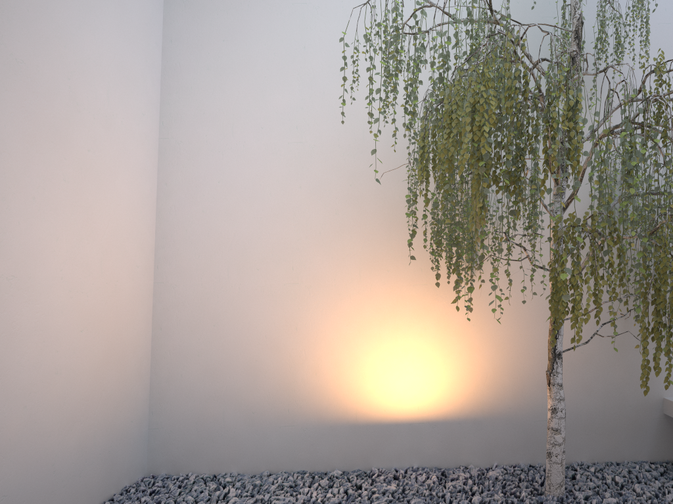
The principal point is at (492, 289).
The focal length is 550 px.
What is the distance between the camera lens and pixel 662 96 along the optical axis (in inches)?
87.0

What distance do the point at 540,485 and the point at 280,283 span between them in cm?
199

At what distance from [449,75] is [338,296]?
61.7 inches

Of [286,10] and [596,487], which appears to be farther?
[286,10]

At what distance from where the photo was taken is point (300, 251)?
3422mm

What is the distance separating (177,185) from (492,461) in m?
2.61

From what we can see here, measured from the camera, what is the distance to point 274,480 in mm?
3197

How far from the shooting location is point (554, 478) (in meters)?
2.95

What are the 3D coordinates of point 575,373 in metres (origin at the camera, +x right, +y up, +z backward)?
(0.55, -0.55, -3.58)

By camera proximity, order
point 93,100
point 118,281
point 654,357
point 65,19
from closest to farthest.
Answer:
point 654,357 → point 65,19 → point 93,100 → point 118,281

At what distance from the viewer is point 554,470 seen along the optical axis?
116 inches

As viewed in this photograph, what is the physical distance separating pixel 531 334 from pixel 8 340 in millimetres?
2572

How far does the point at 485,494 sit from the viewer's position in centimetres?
296

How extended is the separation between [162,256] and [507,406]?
7.61ft

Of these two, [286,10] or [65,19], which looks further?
[286,10]

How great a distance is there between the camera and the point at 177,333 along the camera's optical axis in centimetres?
334

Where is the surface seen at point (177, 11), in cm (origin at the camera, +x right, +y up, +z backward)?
(-196, 170, -338)

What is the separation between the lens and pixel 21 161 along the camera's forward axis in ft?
7.39

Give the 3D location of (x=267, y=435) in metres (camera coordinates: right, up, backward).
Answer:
(-1.35, -0.89, -3.38)

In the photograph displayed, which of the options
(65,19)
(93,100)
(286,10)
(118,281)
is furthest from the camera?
(286,10)

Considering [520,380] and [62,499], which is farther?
[520,380]

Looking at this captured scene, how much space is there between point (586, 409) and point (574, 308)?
164cm

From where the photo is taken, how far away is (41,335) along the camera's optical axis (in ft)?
7.83
